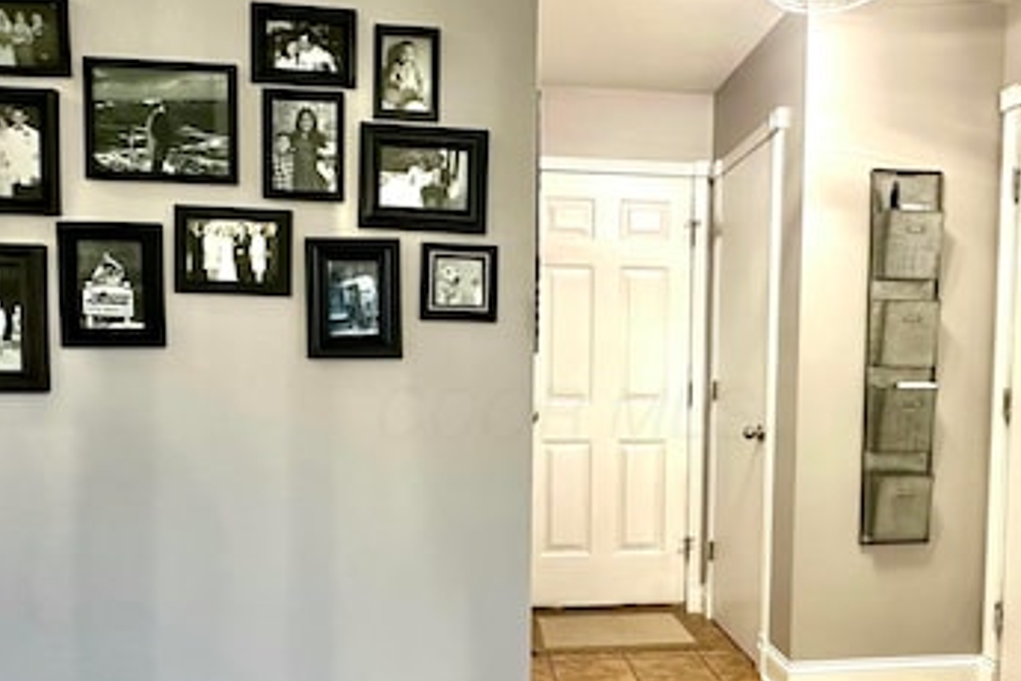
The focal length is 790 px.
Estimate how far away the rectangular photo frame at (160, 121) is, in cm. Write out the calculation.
Endpoints: (83, 120), (237, 120)
Real size ≈ 27.9 cm
Size in the image = 237 - 83 = 154 px
Depth = focal length * real size / size in the image = 790 * 27.9 / 154 = 143.1 cm
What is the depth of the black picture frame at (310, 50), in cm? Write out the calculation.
Endpoints: (249, 45), (356, 45)
Real size ≈ 19.7 cm
Size in the image = 356 - 249 = 107 px
Depth = focal length * real size / size in the image = 790 * 19.7 / 107 = 145.4 cm
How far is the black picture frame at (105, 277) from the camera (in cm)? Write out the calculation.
Endpoints: (110, 222), (110, 347)
Real size ≈ 22.7 cm
Size in the image = 347 - 222 = 125 px
Depth = focal length * real size / size in the image = 790 * 22.7 / 125 = 143.5 cm
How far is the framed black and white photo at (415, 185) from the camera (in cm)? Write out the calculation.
Endpoints: (358, 178), (488, 178)
Real size ≈ 24.4 cm
Size in the image = 488 - 358 = 130 px
Depth = focal length * real size / size in the image = 790 * 24.4 / 130 = 148.3 cm
